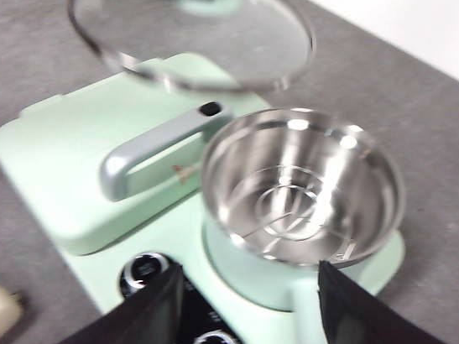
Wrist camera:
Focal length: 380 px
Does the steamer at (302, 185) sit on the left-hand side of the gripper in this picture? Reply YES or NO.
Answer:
NO
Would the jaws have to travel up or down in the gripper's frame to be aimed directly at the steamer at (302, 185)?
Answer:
down
